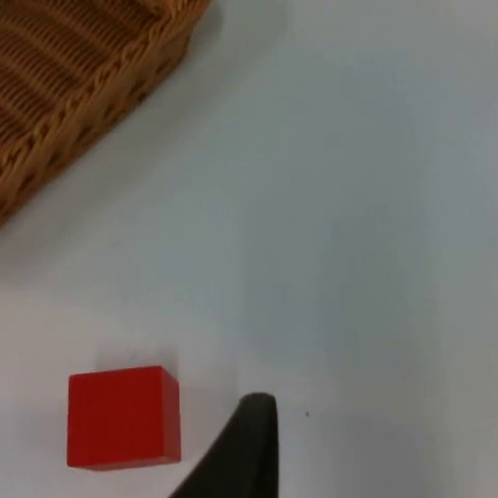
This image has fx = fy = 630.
For the red cube near (123, 412) versus the wicker basket near (63, 66), closer to the camera is the red cube.
The width across the red cube near (123, 412) works out to 5.9 cm.
The direct distance between the red cube near (123, 412) and the wicker basket near (63, 66) works out to 26.6 cm.
